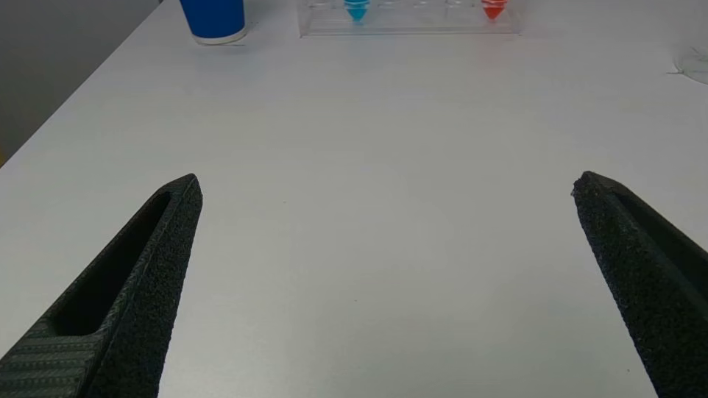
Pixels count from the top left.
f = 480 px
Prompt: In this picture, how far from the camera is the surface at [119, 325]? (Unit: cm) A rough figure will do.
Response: ~8 cm

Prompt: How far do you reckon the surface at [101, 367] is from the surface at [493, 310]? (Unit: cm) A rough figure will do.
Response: ~21 cm

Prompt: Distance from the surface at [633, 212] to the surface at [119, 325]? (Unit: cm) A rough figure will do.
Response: ~10 cm

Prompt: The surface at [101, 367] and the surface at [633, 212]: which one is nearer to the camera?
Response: The surface at [101, 367]

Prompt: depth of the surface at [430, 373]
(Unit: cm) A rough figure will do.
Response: ~23 cm

